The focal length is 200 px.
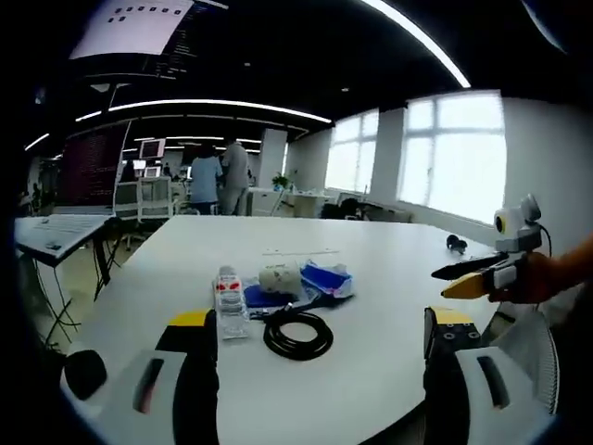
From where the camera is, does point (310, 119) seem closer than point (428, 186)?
No

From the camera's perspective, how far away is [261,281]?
0.368m

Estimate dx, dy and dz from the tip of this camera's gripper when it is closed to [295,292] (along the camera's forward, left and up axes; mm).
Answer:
(264, 40, -80)

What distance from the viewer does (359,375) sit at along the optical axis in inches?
8.73

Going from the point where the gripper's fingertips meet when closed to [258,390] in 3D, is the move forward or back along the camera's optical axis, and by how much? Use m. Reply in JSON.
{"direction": "forward", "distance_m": 0.052}

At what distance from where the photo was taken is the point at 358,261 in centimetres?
67.0

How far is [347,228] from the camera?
46.39 inches

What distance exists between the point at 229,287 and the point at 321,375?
21.0 centimetres

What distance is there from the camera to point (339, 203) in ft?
10.408

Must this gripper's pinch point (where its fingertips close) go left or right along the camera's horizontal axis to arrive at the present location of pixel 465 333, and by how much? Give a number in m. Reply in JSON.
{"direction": "right", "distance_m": 0.070}

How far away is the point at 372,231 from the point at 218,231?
2.904ft

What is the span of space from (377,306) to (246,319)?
0.284 m

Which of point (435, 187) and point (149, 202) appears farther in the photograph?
point (435, 187)

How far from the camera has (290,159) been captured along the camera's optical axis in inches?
251.26

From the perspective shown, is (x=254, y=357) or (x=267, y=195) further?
(x=267, y=195)

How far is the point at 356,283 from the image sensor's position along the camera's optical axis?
0.515 metres

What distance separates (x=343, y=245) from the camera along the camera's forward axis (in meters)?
0.843

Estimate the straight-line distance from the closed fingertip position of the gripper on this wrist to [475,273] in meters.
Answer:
0.181

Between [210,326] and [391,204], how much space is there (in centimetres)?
328.8

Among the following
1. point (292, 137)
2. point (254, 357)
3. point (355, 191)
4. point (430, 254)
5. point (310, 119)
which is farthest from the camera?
point (292, 137)

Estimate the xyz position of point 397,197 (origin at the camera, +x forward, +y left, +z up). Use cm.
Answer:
(296.1, -131.1, 50.2)

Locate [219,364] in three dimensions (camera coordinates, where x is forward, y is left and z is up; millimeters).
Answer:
(200, 135, -189)

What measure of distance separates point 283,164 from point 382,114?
4.015 metres

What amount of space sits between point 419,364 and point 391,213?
2700 millimetres

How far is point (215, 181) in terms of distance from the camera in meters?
2.407

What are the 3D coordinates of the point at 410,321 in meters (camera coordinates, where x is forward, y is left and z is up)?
(0.355, -0.205, -0.199)

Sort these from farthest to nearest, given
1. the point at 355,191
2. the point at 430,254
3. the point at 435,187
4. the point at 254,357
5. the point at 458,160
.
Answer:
the point at 355,191 > the point at 435,187 > the point at 458,160 > the point at 430,254 > the point at 254,357
